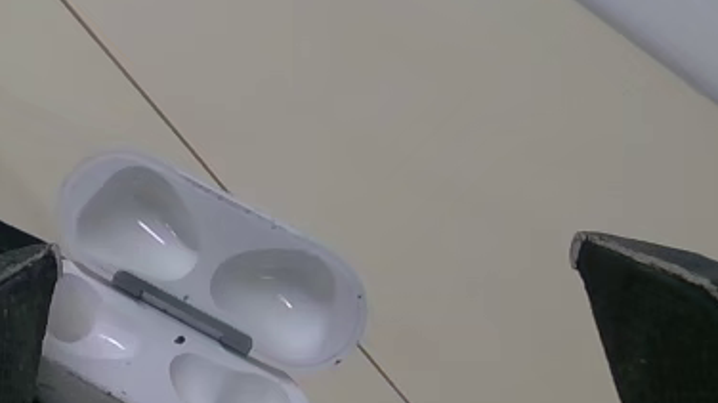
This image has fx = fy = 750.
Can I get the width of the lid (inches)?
0.9
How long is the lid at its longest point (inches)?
2.2
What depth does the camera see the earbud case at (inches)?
4.8
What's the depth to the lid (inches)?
5.1
